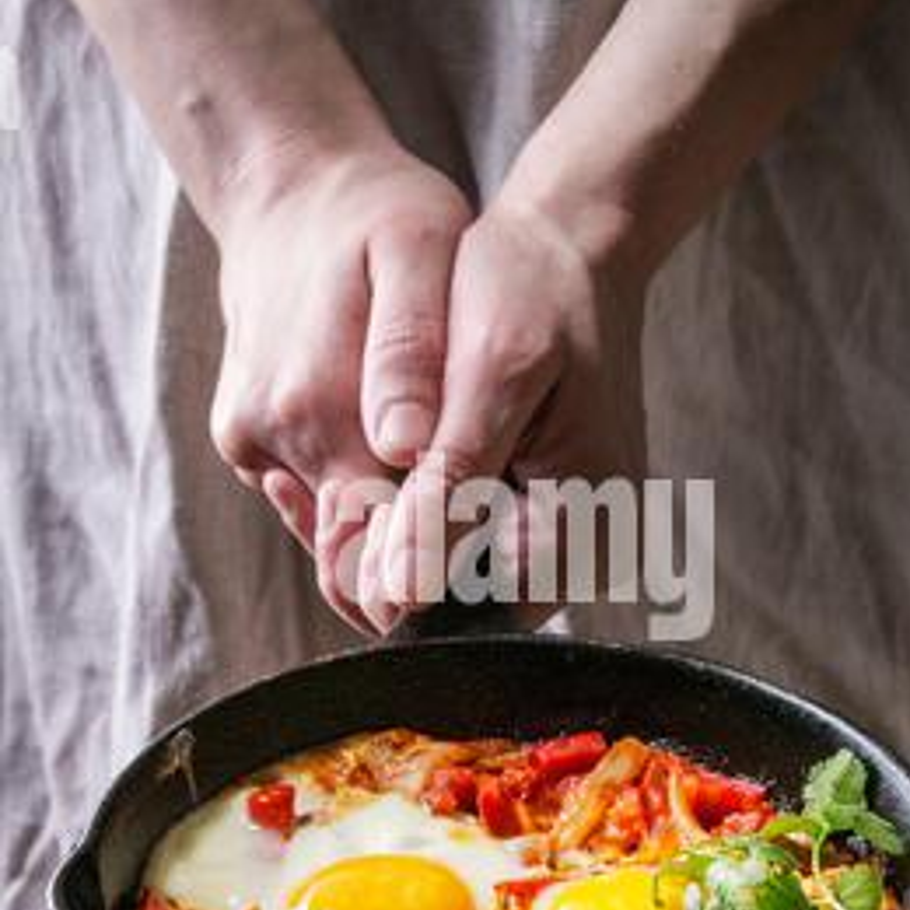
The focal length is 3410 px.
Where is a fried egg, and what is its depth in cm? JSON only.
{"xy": [341, 873], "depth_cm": 92.1}
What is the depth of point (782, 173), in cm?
111.6
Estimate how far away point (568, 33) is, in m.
1.06
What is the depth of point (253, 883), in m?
0.92
